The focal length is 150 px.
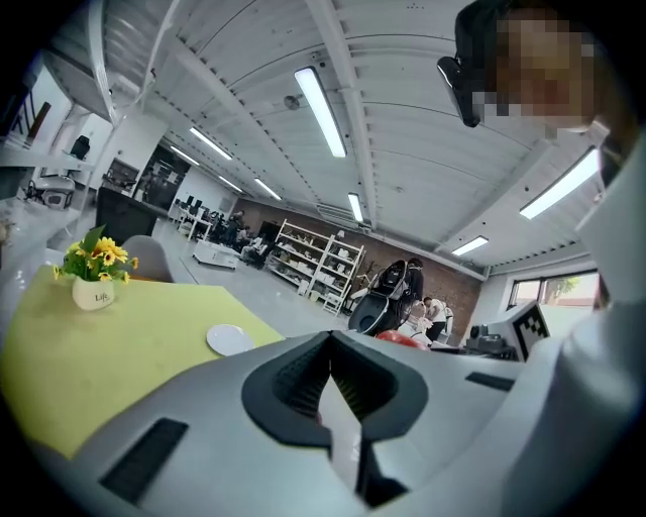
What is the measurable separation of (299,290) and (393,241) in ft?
10.587

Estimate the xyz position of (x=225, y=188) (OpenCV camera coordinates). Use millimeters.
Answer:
(-3646, -2551, 4748)

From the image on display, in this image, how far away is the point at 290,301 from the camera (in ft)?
11.236

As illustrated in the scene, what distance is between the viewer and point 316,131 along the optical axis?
2.040m

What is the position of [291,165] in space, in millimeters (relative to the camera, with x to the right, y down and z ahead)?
(-807, -2206, 3266)

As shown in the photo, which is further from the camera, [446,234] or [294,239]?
[294,239]

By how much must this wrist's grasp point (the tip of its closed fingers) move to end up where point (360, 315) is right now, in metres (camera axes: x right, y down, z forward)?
(0.368, 0.558, 1.429)

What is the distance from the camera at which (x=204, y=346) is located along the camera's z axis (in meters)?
0.321

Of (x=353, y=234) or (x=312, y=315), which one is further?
(x=353, y=234)

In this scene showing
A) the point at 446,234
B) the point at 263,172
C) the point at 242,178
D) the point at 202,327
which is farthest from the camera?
the point at 242,178

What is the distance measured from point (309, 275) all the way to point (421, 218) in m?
3.458

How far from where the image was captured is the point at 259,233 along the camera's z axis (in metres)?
5.031

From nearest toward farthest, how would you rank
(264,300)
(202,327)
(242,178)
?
(202,327) < (264,300) < (242,178)

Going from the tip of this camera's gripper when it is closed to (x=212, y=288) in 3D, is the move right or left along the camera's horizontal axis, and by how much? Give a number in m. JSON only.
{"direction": "left", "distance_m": 0.578}

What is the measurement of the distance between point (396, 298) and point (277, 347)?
1.540 metres

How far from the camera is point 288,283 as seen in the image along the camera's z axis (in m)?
4.826

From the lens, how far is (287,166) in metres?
3.295

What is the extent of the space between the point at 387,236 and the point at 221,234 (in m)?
5.445

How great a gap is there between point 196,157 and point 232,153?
5.882 feet

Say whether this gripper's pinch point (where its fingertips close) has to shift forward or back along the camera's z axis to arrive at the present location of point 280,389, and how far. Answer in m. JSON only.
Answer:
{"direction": "back", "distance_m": 0.053}

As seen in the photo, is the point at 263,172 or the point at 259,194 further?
the point at 259,194

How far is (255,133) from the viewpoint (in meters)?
2.332

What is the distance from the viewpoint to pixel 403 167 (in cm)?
203.1

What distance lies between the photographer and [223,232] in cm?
458.3

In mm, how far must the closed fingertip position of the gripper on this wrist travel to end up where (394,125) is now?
2279

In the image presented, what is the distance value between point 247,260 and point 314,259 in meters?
2.222

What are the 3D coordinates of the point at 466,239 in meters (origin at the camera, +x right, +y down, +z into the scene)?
(3.289, -0.419, 2.796)
